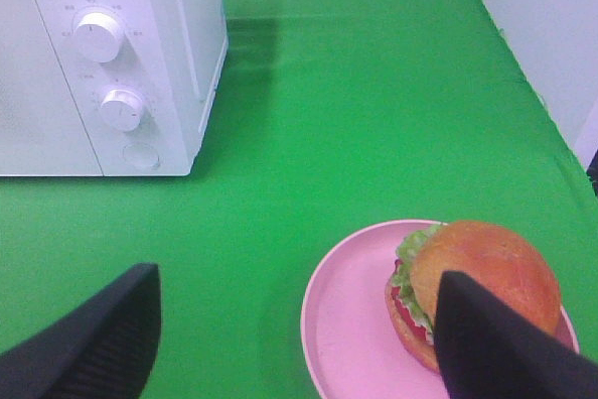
The along-axis distance from the fingertips to the burger @ [489, 263] works out to 19.2 cm.
To be in line with the burger @ [489, 263], the fingertips should slide 12.9 cm right.
